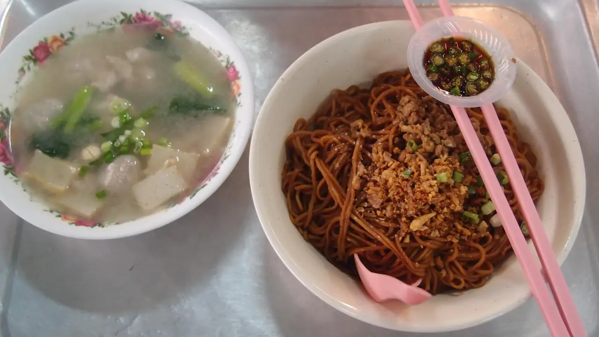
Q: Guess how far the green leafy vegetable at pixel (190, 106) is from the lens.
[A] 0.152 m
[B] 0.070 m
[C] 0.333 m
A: C
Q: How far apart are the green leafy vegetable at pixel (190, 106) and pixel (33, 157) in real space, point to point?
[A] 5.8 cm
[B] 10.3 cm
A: B
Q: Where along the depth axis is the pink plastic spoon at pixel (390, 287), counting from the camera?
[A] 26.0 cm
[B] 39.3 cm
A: A
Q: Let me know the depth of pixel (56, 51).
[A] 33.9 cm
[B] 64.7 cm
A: A
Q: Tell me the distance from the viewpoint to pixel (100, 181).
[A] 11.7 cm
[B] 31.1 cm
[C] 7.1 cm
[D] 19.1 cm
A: B
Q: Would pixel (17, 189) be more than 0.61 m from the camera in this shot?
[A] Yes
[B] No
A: B
